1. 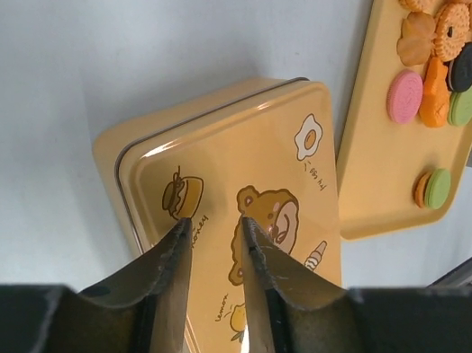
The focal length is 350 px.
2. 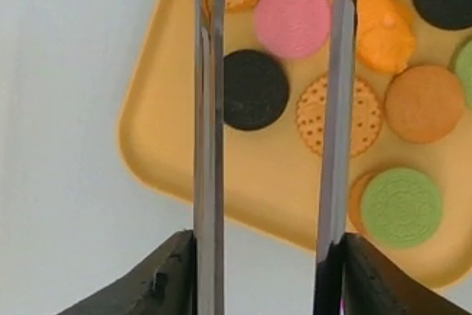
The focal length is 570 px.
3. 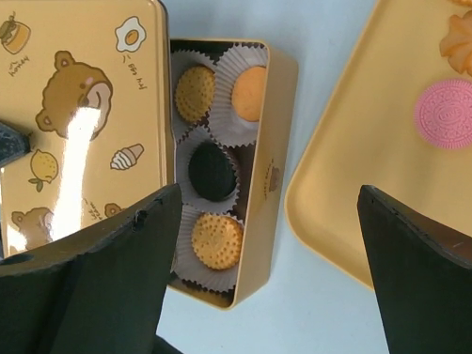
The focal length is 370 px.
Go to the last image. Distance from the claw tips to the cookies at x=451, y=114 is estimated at 14.5 centimeters.
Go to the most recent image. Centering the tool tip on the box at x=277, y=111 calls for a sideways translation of 0.5 centimeters to the right.
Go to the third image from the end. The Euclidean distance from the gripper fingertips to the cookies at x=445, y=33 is 28.0 centimeters.
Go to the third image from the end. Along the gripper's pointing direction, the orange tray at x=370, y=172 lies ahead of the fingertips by 12.4 centimeters.
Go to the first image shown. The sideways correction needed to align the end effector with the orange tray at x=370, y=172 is 13.6 centimeters to the right.
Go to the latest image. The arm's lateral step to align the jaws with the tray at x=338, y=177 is 5.0 centimeters to the right.
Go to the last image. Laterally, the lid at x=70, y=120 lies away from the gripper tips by 12.8 centimeters to the left.
